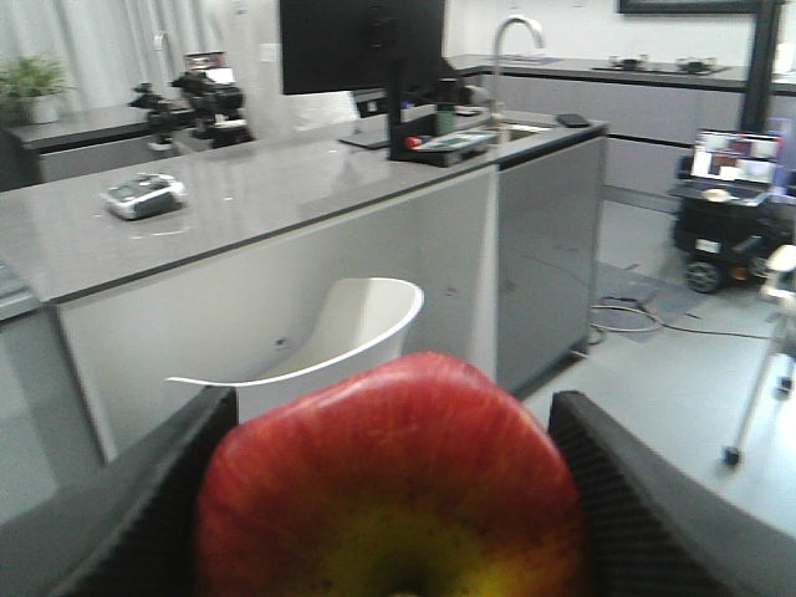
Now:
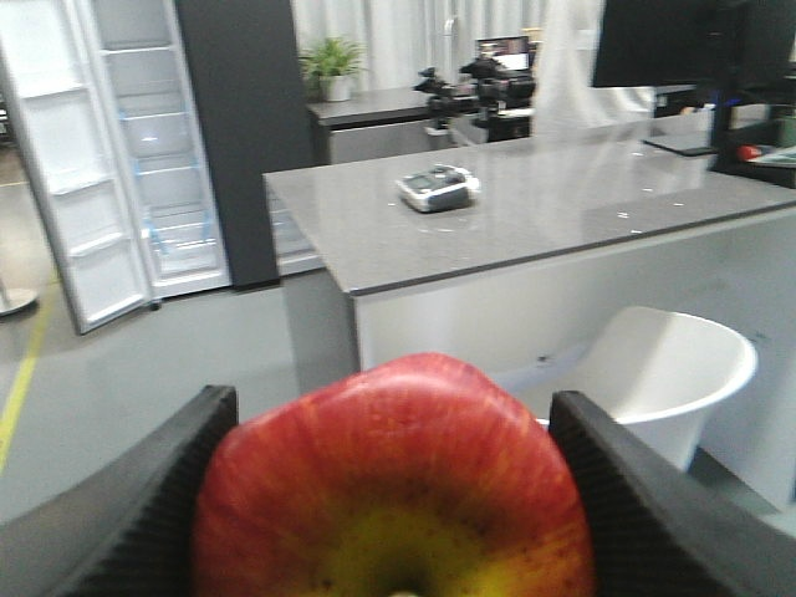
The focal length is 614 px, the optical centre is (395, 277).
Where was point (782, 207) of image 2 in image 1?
[439, 180]
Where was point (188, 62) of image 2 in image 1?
out of view
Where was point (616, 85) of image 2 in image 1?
[304, 91]
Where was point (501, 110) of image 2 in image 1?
[219, 121]
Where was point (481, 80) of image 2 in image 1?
[194, 93]
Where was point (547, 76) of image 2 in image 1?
[249, 87]
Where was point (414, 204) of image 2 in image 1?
[120, 213]
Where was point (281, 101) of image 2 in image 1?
out of view
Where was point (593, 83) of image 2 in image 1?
[284, 91]
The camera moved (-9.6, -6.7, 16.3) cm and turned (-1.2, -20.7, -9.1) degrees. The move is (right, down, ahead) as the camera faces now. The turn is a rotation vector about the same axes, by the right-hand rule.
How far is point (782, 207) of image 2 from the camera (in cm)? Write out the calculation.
Same point in image 1: (439, 180)
Lens distortion: small
With the camera's turn undone = (439, 180) rotated by (1.2, 20.7, 9.1) degrees = (697, 184)
Disparity in x = 697 - 782 = -85 px
Pixels from centre = 697 - 395 = 302 px
Depth = (focal length * move right - pixels from centre * move ahead) / disparity = (614 * (-9.6) - 302 * 16.3) / (-85) = (-5894.4 - 4922.6) / (-85) = -10817 / (-85) = 127.3 cm
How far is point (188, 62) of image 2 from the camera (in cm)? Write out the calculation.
Same point in image 1: out of view, so can't triangulate
Depth ≈ 266.6 cm
